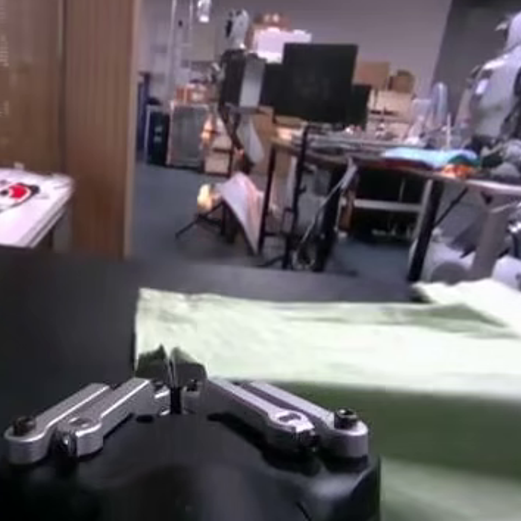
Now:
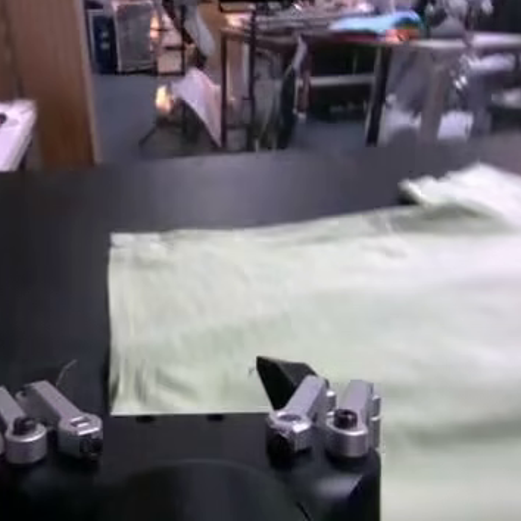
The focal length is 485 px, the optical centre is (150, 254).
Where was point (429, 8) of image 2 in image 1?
[484, 150]
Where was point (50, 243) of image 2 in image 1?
[41, 344]
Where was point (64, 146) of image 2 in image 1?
[94, 228]
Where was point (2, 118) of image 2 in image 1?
[34, 190]
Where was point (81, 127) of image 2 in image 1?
[116, 212]
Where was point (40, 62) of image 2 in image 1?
[87, 142]
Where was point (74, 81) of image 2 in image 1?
[116, 166]
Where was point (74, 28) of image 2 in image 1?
[125, 117]
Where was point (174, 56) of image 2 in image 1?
[221, 158]
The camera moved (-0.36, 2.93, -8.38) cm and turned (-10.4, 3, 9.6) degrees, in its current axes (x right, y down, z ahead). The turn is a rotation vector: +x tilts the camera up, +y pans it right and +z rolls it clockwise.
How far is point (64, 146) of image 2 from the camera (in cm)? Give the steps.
Same point in image 1: (94, 228)
Lens distortion: small
Without the rotation = (94, 228) rotated by (10.4, -3, -9.6) degrees = (55, 150)
Parallax in x = 55 − 64 = -9 px, too small to triangulate
Depth by eye ≈ 120.0 cm
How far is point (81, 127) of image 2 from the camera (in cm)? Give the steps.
Same point in image 1: (116, 212)
Lens distortion: small
Without the rotation = (116, 212) rotated by (10.4, -3, -9.6) degrees = (75, 130)
Parallax in x = 75 − 81 = -6 px, too small to triangulate
Depth by eye ≈ 111.4 cm
